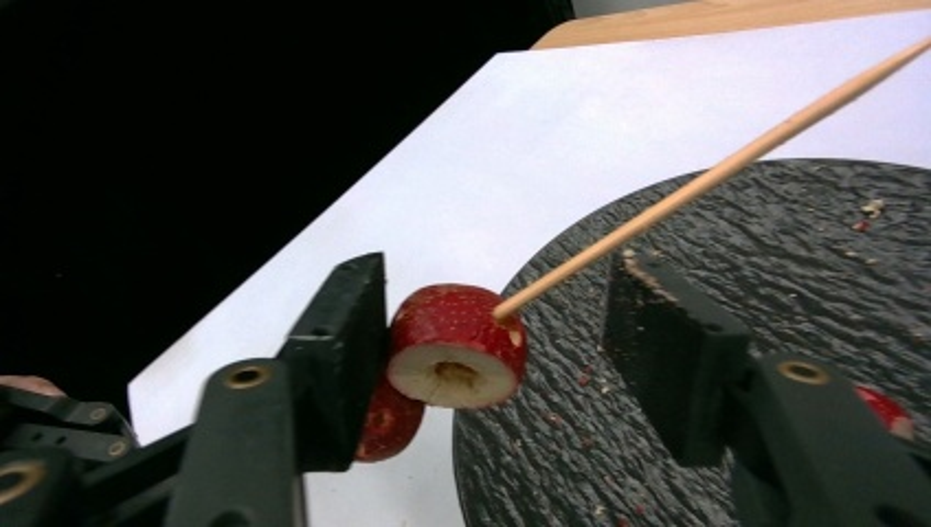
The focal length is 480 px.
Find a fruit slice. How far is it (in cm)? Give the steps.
Pixel: (457, 365)
Edge pixels: (391, 345), (525, 345)
Apparent size = 525 − 391 = 134 px
Actual size ≈ 2.7 cm
Depth = focal length × actual size ÷ apparent size = 480 × 2.7 ÷ 134 = 9.7 cm
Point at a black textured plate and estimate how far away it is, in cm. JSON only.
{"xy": [563, 464], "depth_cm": 17.6}
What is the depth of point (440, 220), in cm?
36.4
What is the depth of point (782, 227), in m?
0.19
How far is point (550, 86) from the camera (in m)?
0.42
